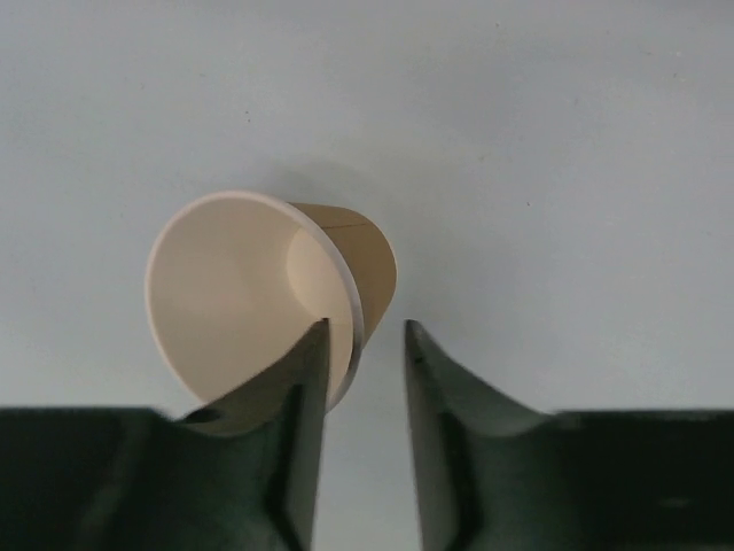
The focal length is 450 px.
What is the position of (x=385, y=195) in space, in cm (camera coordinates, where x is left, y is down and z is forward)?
(-0.7, -4.2, 22.6)

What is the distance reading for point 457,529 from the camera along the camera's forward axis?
0.068m

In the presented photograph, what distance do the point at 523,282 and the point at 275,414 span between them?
0.165 m

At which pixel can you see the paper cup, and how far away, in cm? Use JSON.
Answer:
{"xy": [248, 293], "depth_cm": 21.9}

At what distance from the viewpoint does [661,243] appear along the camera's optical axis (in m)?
0.190

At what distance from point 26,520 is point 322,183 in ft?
0.708

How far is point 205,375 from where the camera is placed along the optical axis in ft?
0.598

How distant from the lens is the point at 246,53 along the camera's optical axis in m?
0.233

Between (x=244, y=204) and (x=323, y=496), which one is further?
(x=323, y=496)

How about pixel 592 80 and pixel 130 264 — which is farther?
pixel 130 264

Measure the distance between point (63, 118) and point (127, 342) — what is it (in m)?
0.151

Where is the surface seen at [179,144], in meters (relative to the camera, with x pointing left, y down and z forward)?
(0.111, -0.078, 0.259)

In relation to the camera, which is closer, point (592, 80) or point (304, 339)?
point (304, 339)

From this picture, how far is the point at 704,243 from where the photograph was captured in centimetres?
18.5

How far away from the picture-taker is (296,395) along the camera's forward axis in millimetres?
88

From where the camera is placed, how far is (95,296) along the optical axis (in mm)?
309

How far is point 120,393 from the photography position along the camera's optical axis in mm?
322

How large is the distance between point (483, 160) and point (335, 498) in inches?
8.62
